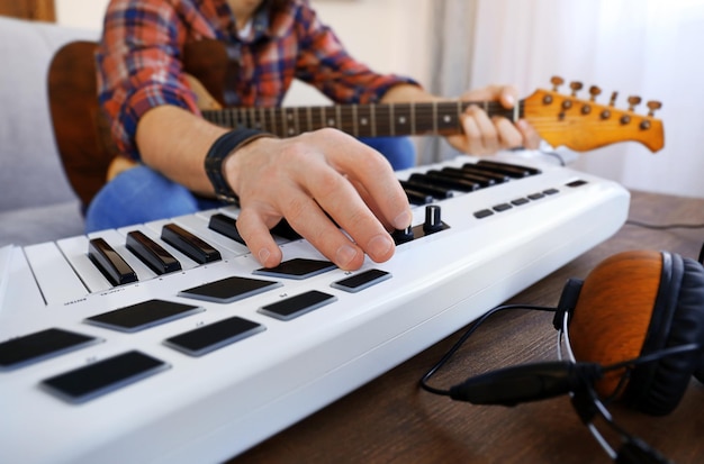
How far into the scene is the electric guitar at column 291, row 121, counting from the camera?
92.2 centimeters

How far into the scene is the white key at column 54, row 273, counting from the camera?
41.8 centimeters

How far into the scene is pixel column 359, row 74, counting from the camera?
118.3 centimeters

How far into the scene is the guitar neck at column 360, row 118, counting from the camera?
91.4 centimeters

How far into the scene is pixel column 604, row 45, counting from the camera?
131.3 centimeters

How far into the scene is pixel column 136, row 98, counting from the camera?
79.3 centimeters

